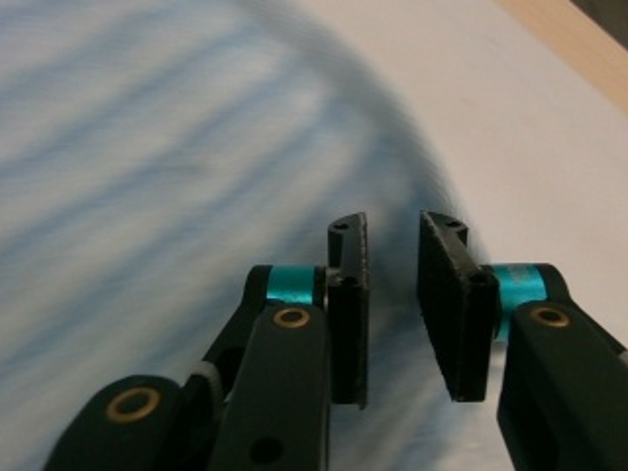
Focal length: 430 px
Which is at less depth: the surface at (330,128) or the towel near (81,197)?
[a] the towel near (81,197)
[b] the surface at (330,128)
a
Which is at less depth: the surface at (169,118) or the surface at (570,330)?
[a] the surface at (570,330)
[b] the surface at (169,118)
a
Which is at less depth: the surface at (570,79) or the surface at (430,169)?
[a] the surface at (430,169)
[b] the surface at (570,79)
a
Which is at less depth: the surface at (358,346) or the surface at (473,212)?
[a] the surface at (473,212)
[b] the surface at (358,346)
b
Please compute the straight-line distance between the surface at (358,346) and the towel near (81,197).
[a] 13.4 cm
[b] 7.4 cm
[c] 24.1 cm
[d] 4.1 cm
b
What's the straight distance from the surface at (570,330) over to the surface at (330,128)?
[a] 19.7 cm
[b] 30.0 cm
[c] 13.0 cm
[d] 8.5 cm
d
need distance the surface at (473,212) to the surface at (169,118)
[a] 9.0 cm
[b] 13.4 cm
a
